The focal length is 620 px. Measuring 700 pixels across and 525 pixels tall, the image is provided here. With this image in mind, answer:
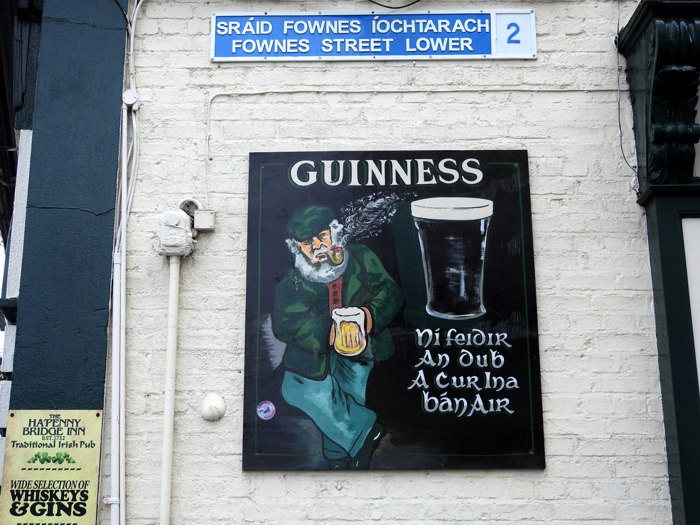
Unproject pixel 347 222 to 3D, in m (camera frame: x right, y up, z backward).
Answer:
(-0.01, 0.22, -3.33)

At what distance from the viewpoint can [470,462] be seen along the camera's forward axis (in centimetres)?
308

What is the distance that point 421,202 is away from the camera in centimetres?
335

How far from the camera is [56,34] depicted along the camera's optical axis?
3493 mm

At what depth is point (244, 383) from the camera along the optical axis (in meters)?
3.16

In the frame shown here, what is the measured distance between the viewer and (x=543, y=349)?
10.5 ft

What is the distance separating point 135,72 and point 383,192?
1.56 m

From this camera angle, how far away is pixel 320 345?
320 cm

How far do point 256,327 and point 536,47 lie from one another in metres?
2.21

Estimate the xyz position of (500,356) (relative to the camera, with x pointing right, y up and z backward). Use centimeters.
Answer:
(77, -48, -318)

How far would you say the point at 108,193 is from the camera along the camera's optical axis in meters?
3.35

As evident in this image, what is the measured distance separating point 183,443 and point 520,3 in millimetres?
3039

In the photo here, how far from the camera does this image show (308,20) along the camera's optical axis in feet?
11.7

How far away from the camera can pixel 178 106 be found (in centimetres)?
348

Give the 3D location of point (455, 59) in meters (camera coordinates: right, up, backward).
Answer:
(0.60, 1.15, -3.52)

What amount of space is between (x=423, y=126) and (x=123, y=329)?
1928 millimetres

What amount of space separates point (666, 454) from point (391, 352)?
4.75ft

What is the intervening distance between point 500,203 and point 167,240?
1.77 m
